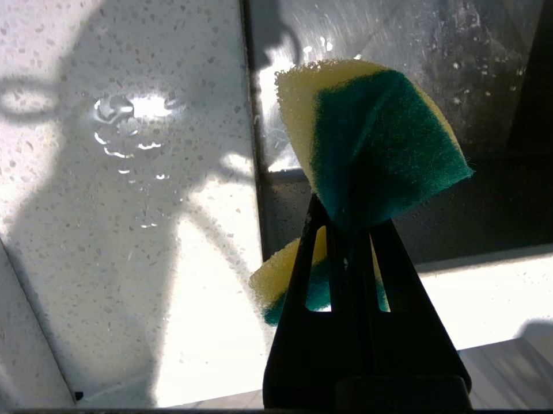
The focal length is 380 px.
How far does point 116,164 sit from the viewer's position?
232mm

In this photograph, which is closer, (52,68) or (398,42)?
(52,68)

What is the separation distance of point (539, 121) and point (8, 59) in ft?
1.90

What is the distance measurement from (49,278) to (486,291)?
1.116 feet

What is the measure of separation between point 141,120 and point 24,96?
58mm

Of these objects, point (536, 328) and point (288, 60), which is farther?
point (288, 60)

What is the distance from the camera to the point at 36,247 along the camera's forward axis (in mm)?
248

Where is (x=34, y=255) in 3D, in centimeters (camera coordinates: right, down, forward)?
(-15.3, 3.1, 25.0)

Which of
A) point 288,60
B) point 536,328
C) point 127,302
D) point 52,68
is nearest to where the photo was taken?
point 52,68

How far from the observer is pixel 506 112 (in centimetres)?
48.0

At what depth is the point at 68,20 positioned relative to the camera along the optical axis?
0.655ft

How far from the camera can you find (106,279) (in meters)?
0.26

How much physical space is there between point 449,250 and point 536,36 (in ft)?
1.10

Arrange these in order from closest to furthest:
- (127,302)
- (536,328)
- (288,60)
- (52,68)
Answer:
(52,68)
(127,302)
(536,328)
(288,60)

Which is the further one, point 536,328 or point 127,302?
point 536,328

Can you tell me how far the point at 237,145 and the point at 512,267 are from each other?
25.8 cm

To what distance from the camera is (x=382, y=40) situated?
43.0 cm

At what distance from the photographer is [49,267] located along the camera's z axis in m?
0.26

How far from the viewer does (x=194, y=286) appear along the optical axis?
27.5 centimetres

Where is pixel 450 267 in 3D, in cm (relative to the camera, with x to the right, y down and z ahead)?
(14.6, 5.1, 30.4)

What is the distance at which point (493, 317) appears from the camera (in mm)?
331

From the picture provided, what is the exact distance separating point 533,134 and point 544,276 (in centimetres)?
26.9

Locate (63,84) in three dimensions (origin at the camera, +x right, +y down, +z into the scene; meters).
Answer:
(-0.114, -0.065, 0.211)
